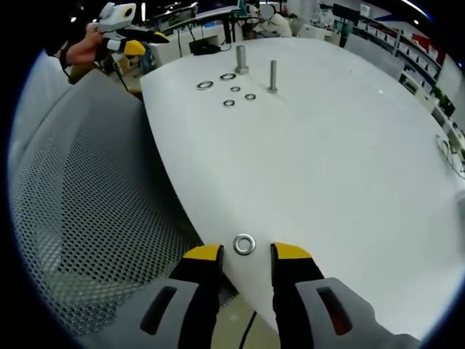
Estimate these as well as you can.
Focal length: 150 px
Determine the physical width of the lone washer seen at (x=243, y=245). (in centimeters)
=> 2.0 cm.
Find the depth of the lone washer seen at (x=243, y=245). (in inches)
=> 5.0 in.
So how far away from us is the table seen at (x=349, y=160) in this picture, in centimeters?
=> 15.8 cm.
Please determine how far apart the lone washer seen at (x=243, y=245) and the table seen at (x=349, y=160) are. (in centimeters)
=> 16.2 cm.
